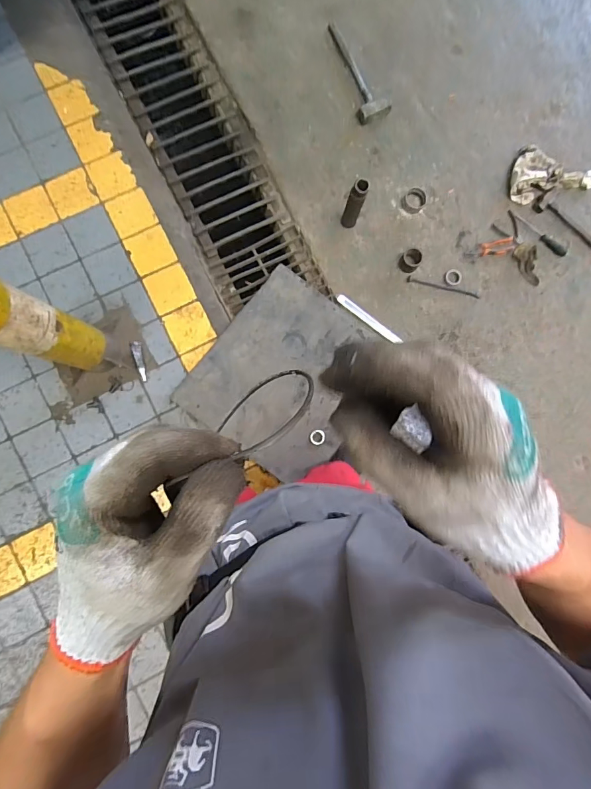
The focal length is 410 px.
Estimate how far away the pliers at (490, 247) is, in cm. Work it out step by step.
Opposite edges: (465, 256), (516, 242)
Physical span parallel to the image plane: about 19.6 cm
Apparent span = sqrt((516 - 465)^2 + (256 - 242)^2) = 53 px
Distance = focal length * physical span / apparent span = 410 * 19.6 / 53 = 151.6 cm
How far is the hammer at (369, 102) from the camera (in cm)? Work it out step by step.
Opposite edges: (332, 23), (366, 125)
Physical span parallel to the image plane: about 39.9 cm
Apparent span = sqrt((366 - 332)^2 + (125 - 23)^2) = 108 px
Distance = focal length * physical span / apparent span = 410 * 39.9 / 108 = 151.5 cm
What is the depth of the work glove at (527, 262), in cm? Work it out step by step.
Opposite edges: (529, 244), (532, 285)
Physical span parallel to the image plane: about 15.8 cm
Apparent span = sqrt((532 - 529)^2 + (285 - 244)^2) = 41 px
Distance = focal length * physical span / apparent span = 410 * 15.8 / 41 = 158.0 cm
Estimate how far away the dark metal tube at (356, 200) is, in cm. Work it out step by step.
Opposite edges: (363, 178), (345, 228)
Physical span parallel to the image plane: about 17.8 cm
Apparent span = sqrt((363 - 345)^2 + (228 - 178)^2) = 53 px
Distance = focal length * physical span / apparent span = 410 * 17.8 / 53 = 137.7 cm
